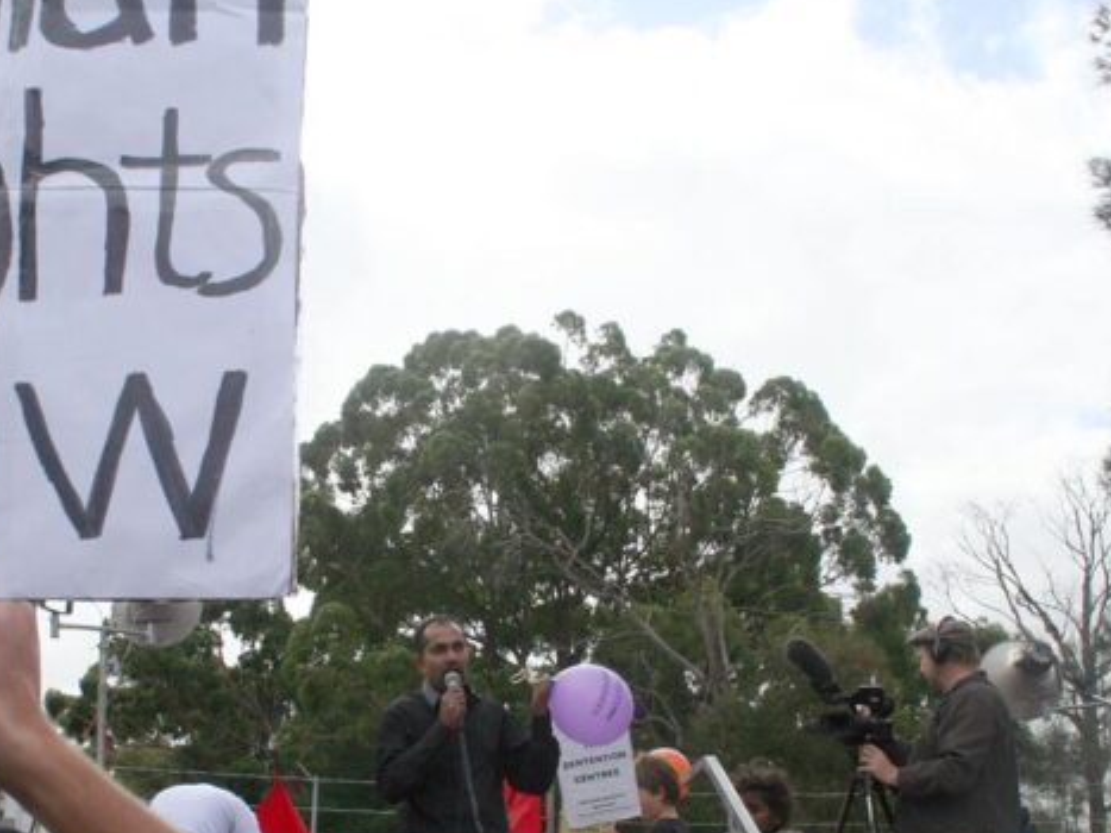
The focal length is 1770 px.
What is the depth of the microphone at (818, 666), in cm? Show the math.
Edge pixels: (790, 639), (839, 700)
Real span parallel to the image plane ≈ 27.7 cm
Apparent span = √((839 − 790)² + (700 − 639)²) = 78 px
Depth = focal length × real span ÷ apparent span = 1770 × 27.7 ÷ 78 = 628.6 cm
